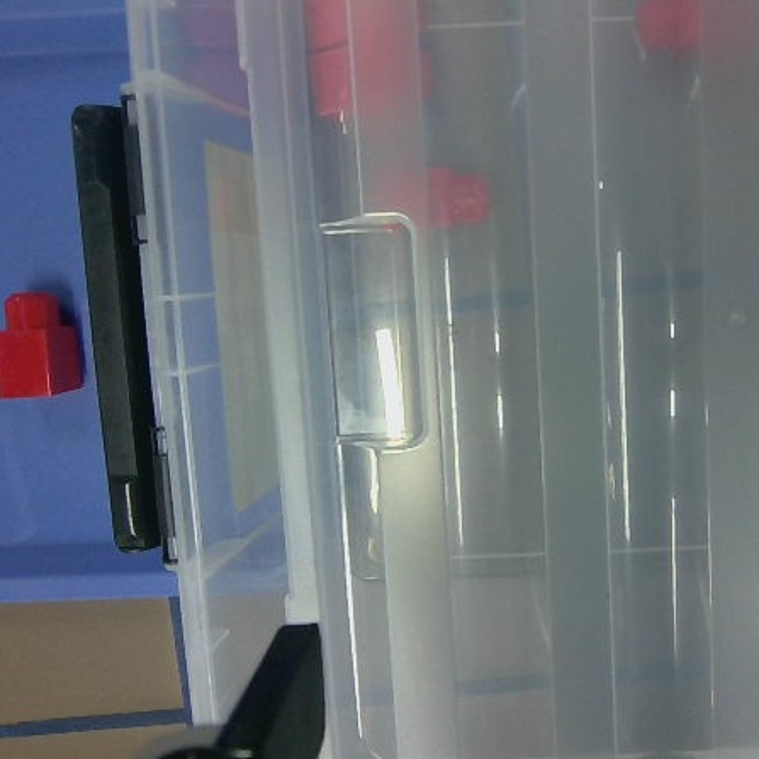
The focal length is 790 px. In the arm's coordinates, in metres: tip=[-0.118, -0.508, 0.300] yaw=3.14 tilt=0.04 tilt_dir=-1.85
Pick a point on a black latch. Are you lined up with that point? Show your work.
Black latch: pixel (119, 337)
Spot straight below the gripper: (517, 413)
Gap right in the picture ≈ -0.159 m
Gap up in the picture ≈ 0.057 m
Picture right, in the arm's axes = (cos(yaw), sin(yaw)) = (cos(3.14), sin(3.14)) = (-1.000, 0.002)
Picture up, in the arm's axes = (-sin(yaw), cos(yaw)) = (-0.002, -1.000)
Move = gap right · picture right + gap up · picture up = -0.159 · (-1.000, 0.002) + 0.057 · (-0.002, -1.000) = (0.159, -0.057) m
New position = tip + move = (-0.118, -0.508) + (0.159, -0.057) = (0.041, -0.565) m
Distance to move = √(0.159² + (-0.057)²) = 0.169 m
Lined up (within 0.02 m)? 0.169 ≥ 0.02, so no
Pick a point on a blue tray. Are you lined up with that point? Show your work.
Blue tray: pixel (17, 165)
Spot straight below the gripper: (517, 413)
Gap right in the picture ≈ -0.279 m
Gap up in the picture ≈ 0.150 m
Picture right, in the arm's axes = (cos(yaw), sin(yaw)) = (cos(3.14), sin(3.14)) = (-1.000, 0.002)
Picture up, in the arm's axes = (-sin(yaw), cos(yaw)) = (-0.002, -1.000)
Move = gap right · picture right + gap up · picture up = -0.279 · (-1.000, 0.002) + 0.150 · (-0.002, -1.000) = (0.279, -0.151) m
New position = tip + move = (-0.118, -0.508) + (0.279, -0.151) = (0.161, -0.659) m
Distance to move = √(0.279² + (-0.151)²) = 0.317 m
Lined up (within 0.02 m)? 0.317 ≥ 0.02, so no
